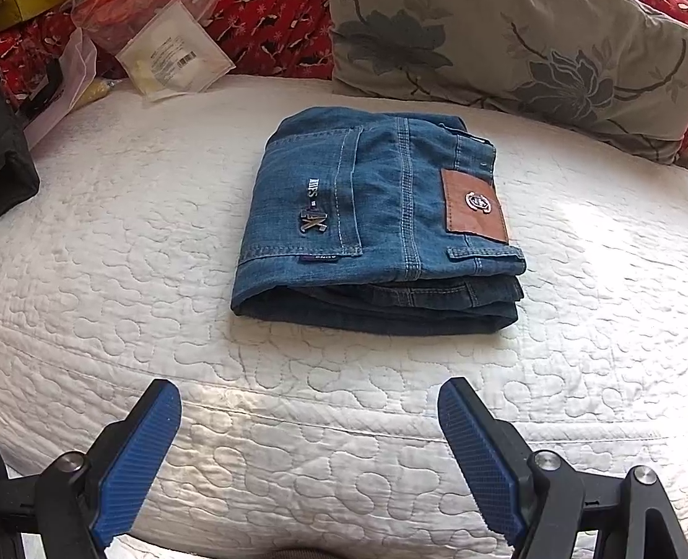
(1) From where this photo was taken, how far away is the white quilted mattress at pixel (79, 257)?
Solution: The depth is 28.1 centimetres.
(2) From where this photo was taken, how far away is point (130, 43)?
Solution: The depth is 51.2 centimetres.
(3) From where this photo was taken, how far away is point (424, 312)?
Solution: The depth is 25.9 centimetres.
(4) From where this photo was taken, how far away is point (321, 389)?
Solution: The depth is 23.9 centimetres.
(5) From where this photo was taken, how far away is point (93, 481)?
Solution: The depth is 5.9 centimetres.
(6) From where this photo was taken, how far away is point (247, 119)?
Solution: The depth is 45.0 centimetres.
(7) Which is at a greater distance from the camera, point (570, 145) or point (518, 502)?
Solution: I think point (570, 145).
